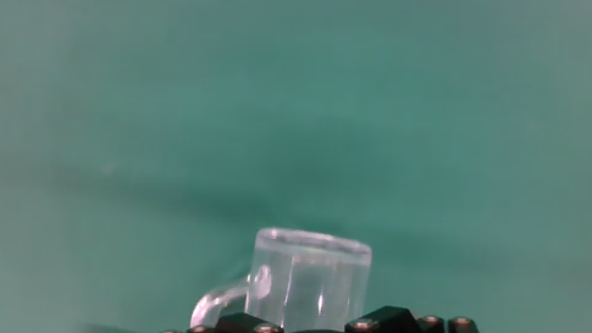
1. Along the viewing direction, how far away is the spot at (x=475, y=48)?
Options: 364mm | 512mm
364mm
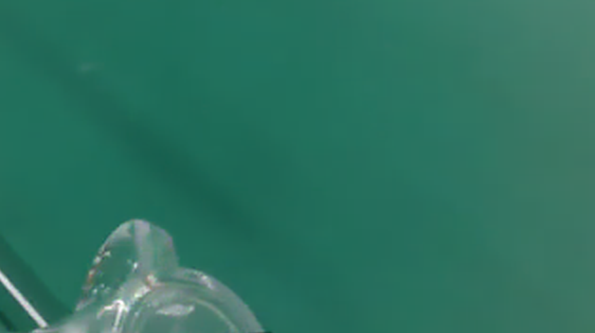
2. Along the viewing direction, how far away is the spot at (x=216, y=31)?
Options: 199mm | 332mm | 554mm
554mm
